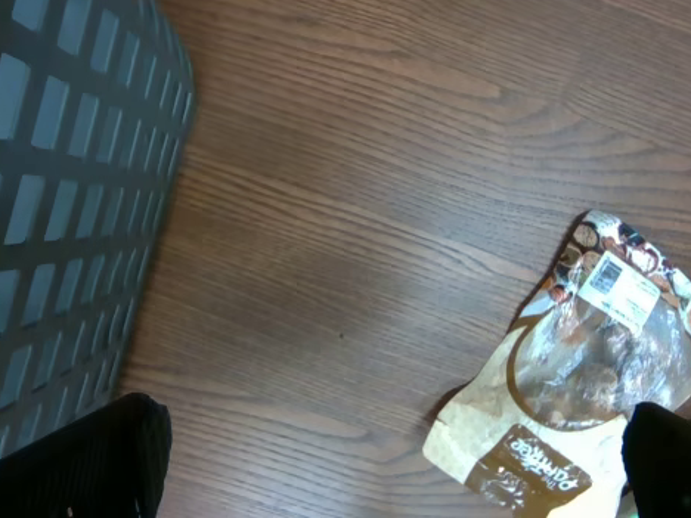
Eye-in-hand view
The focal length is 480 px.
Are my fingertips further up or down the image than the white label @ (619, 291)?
In the image, the fingertips appear further down.

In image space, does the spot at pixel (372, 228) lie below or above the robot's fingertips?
The spot at pixel (372, 228) appears above the robot's fingertips in the photo.

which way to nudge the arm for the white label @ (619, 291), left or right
The answer is right.

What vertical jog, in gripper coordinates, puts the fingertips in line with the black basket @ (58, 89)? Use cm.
Go 4.9 cm up.

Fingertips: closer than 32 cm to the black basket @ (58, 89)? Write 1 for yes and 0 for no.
1

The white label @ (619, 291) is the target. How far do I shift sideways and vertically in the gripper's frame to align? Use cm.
Move the gripper 16.4 cm right and 10.4 cm down.

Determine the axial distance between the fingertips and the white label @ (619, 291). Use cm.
Close to 22.8 cm.

